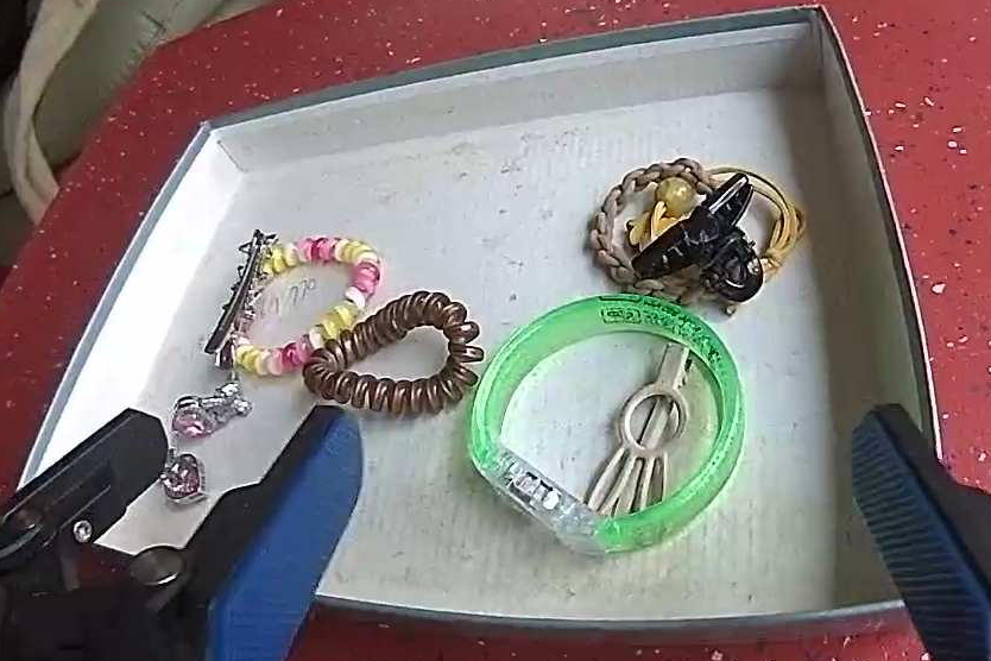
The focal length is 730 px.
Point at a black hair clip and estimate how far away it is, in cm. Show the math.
Position in the image: (706, 240)
Edge pixels: (684, 217), (751, 298)
Apparent span = sqrt((751 - 684)^2 + (298 - 217)^2) = 105 px
True span: about 3.1 cm
Depth = focal length * true span / apparent span = 730 * 3.1 / 105 = 21.6 cm
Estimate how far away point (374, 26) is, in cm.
41.7
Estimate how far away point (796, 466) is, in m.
0.18
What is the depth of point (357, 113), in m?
0.31
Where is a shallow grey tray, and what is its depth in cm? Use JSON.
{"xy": [468, 170], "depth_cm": 29.1}
